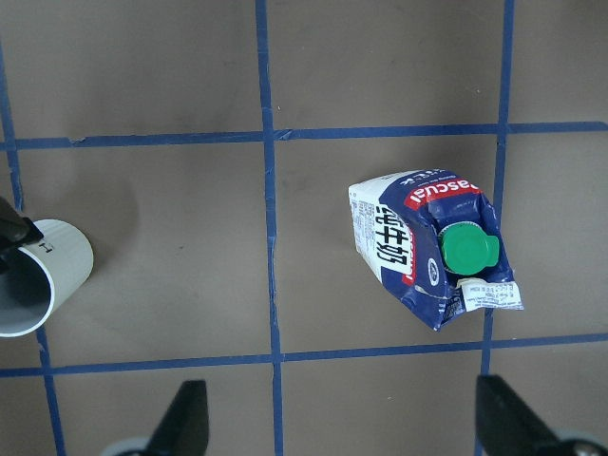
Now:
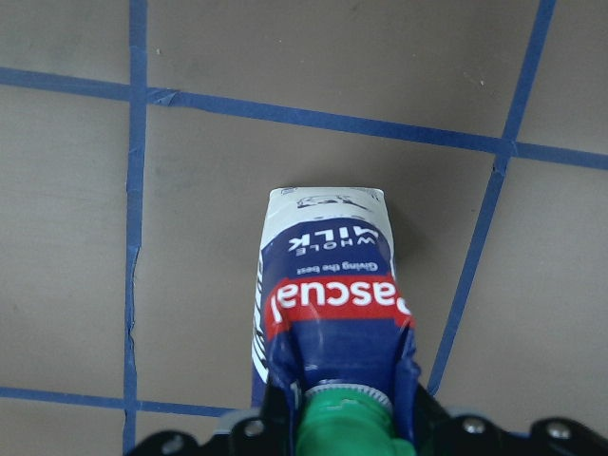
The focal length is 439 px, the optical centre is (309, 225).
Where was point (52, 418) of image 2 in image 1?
[221, 379]
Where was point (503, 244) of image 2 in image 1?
[515, 193]
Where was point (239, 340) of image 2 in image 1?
[347, 293]
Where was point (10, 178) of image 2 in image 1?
[191, 203]
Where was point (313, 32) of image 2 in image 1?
[370, 80]
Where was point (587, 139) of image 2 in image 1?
[553, 113]
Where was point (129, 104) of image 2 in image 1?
[263, 142]
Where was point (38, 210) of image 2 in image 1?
[209, 222]
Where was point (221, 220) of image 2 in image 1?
[327, 209]
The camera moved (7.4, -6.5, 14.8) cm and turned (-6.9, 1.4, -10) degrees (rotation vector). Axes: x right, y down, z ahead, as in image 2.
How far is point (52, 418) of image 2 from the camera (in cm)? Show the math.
Match in image 1: (221, 379)
Lens distortion: small
Corrected for the turn = (221, 379) rotated by (6.9, -1.4, 10) degrees = (193, 305)
Parallax in x = 193 - 52 = 141 px
Pixels from centre = 193 - 309 = -116 px
Depth = (focal length · move right - pixels from centre · move ahead) / parallax = (439 · 7.4 - (-116) · 14.8) / 141 = (3248.6 - (-1716.8)) / 141 = 4965.4 / 141 = 35.2 cm
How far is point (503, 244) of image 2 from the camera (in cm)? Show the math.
Match in image 1: (515, 193)
Lens distortion: small
Corrected for the turn = (515, 193) rotated by (6.9, -1.4, 10) degrees = (511, 176)
Parallax in y = 176 - 244 = -68 px
Pixels from centre = 176 - 225 = -49 px
Depth = (focal length · move down - pixels from centre · move ahead) / parallax = (439 · (-6.5) - (-49) · 14.8) / (-68) = (-2853.5 - (-725.2)) / (-68) = -2128.3 / (-68) = 31.3 cm
